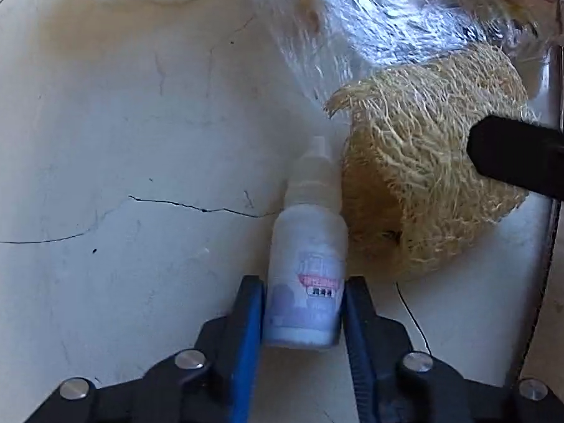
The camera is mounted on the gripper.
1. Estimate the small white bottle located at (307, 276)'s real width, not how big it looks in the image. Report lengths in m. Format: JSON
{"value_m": 0.023}
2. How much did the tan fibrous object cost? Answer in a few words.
Can't tell from the photo.
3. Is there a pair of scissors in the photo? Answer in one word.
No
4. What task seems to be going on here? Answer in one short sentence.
A gripper seems to be picking up or placing a small bottle.
